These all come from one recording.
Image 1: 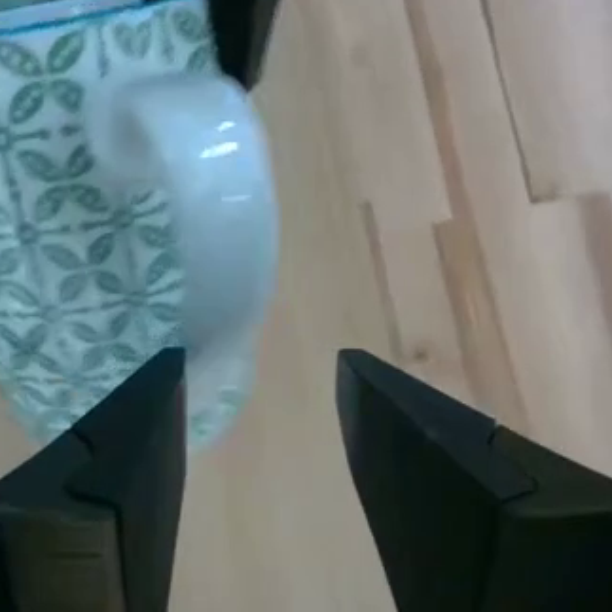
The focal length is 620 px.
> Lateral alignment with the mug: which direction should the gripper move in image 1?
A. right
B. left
B. left
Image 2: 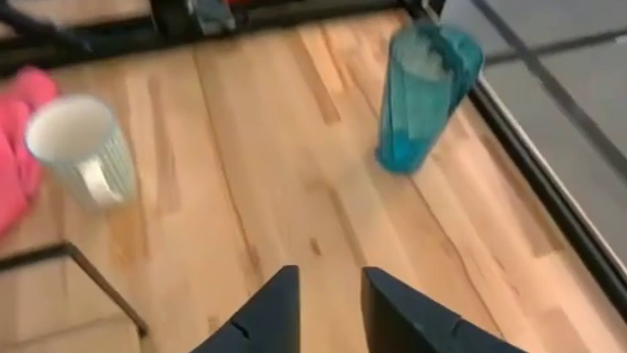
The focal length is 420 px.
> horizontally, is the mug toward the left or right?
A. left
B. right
A. left
